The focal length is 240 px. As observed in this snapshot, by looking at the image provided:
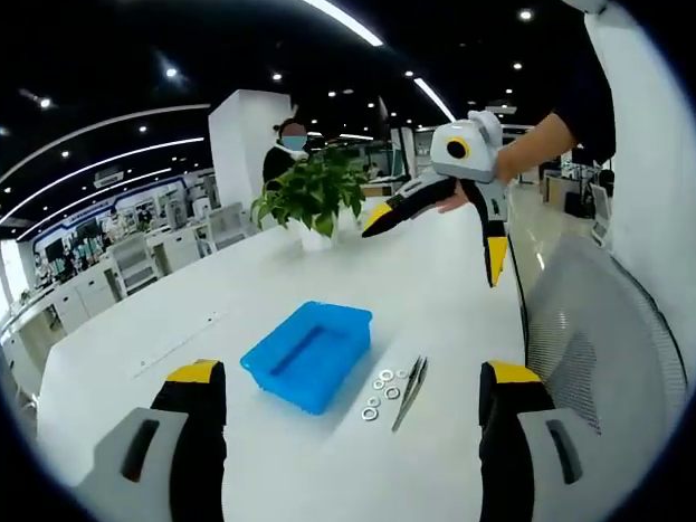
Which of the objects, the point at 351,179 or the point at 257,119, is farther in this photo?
the point at 257,119

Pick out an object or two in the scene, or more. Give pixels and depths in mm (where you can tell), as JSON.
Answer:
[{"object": "container", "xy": [307, 352], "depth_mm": 344}, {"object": "mesh office chair", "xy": [598, 348]}]

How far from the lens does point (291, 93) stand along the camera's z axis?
332.2 centimetres

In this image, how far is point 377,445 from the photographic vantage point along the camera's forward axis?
7.41 inches

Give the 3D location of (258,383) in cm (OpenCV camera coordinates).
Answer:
(-11.9, 16.4, 26.8)

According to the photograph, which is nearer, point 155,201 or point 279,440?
point 279,440

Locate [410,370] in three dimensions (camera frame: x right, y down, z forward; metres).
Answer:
(0.083, 0.146, 0.283)

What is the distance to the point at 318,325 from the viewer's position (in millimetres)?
396

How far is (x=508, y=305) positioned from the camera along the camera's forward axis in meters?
0.357

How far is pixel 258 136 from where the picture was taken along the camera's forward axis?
2.937 meters

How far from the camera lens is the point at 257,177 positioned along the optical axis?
119.78 inches

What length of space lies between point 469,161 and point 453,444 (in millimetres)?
302

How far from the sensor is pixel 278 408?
0.810ft

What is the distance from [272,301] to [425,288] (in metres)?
0.339

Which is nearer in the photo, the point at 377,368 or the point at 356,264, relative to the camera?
the point at 377,368

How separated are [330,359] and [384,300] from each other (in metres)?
0.182

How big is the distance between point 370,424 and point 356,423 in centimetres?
1.5

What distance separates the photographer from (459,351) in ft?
0.961
